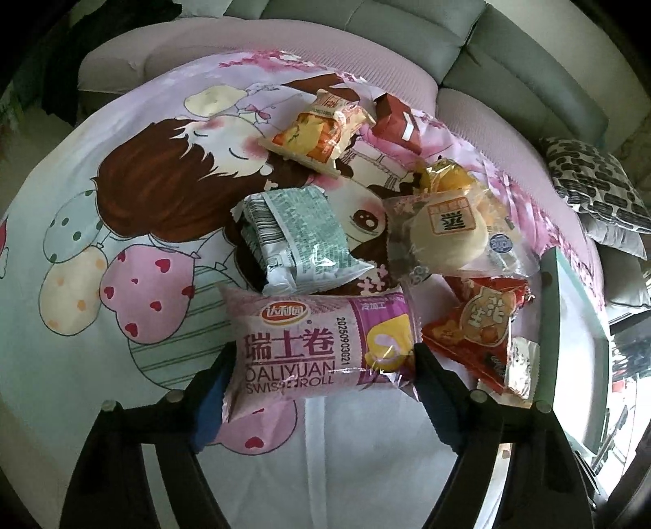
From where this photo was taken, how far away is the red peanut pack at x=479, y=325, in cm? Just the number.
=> 12.8
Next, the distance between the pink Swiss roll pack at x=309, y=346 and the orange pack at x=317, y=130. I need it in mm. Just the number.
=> 160
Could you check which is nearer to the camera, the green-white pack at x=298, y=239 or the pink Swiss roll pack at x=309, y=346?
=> pink Swiss roll pack
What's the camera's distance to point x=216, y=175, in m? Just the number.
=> 0.158
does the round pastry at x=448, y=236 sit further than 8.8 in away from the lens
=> Nope
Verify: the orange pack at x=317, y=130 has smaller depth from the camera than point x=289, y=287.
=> Nope
